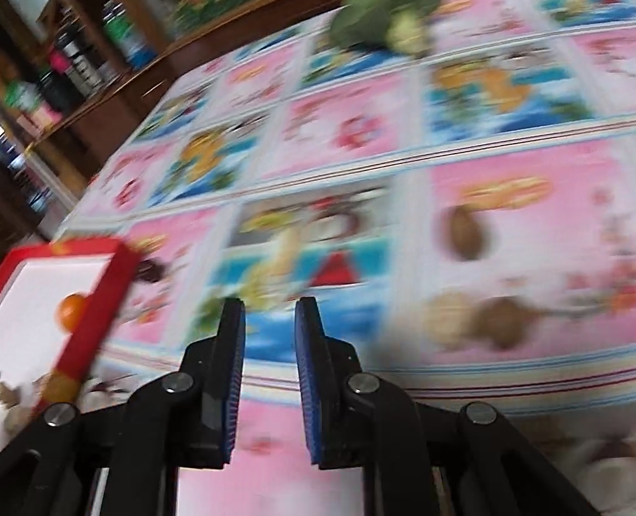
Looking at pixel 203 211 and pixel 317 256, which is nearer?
pixel 317 256

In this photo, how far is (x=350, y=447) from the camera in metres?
0.07

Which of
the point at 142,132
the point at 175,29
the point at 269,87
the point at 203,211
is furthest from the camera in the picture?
the point at 175,29

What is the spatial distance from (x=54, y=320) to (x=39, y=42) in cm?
220.9

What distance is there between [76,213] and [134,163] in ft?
0.34

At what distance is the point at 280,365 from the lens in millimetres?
192

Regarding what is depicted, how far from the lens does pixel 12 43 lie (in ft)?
4.55

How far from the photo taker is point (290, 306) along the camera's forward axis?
0.703 feet

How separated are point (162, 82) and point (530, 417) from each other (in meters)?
1.60

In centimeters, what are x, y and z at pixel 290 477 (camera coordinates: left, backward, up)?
(0.9, -15.1, -9.8)

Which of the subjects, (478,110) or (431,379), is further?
(478,110)

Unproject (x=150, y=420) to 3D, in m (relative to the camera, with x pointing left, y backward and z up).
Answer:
(0.031, -0.065, -0.033)

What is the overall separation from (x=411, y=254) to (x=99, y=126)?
1700 mm

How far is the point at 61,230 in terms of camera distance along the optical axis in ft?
1.38

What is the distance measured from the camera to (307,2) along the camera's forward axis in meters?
1.04

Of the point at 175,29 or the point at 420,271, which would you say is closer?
the point at 420,271

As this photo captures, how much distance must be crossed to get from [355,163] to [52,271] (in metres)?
0.34

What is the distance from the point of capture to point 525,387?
0.441ft

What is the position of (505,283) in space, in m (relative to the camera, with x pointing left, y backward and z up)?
(-0.089, -0.166, -0.014)

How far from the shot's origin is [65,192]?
6.129 ft

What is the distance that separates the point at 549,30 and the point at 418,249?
10.76 inches

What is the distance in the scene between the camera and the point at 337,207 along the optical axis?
0.25 metres

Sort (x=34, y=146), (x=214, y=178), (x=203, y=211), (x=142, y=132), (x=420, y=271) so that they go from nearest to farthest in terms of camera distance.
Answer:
1. (x=420, y=271)
2. (x=203, y=211)
3. (x=214, y=178)
4. (x=142, y=132)
5. (x=34, y=146)
